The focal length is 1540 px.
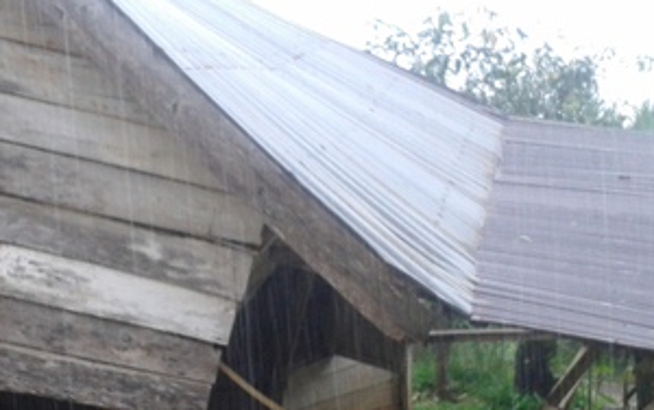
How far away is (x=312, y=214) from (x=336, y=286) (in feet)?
1.01

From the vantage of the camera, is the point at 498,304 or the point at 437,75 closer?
the point at 498,304

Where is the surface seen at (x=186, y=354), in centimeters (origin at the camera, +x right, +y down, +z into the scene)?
(-62, 66, 675)

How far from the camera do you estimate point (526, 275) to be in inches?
289

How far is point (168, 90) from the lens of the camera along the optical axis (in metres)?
6.47

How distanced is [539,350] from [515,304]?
27.1 feet

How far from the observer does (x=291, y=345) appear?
432 inches

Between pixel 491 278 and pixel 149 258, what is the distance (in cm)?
154

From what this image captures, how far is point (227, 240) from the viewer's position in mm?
6712

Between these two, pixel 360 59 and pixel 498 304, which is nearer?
pixel 498 304

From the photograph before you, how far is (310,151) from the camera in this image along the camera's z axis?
7.38 meters

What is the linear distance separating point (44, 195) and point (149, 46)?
865 mm

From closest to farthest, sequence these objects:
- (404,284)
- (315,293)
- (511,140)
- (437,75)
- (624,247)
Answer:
(404,284) < (624,247) < (315,293) < (511,140) < (437,75)

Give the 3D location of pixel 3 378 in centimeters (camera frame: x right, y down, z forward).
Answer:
(-145, 77, 675)

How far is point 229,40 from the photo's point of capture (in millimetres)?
10310

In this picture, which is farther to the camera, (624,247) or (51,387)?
(624,247)

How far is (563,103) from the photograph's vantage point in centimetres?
2101

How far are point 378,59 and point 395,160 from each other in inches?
353

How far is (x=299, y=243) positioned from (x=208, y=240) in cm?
58

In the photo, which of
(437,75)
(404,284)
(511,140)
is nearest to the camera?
(404,284)

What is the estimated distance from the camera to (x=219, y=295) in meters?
6.74

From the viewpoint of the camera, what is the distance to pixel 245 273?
6688mm

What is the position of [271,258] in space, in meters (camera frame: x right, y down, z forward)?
(-0.26, 0.25, 7.19)
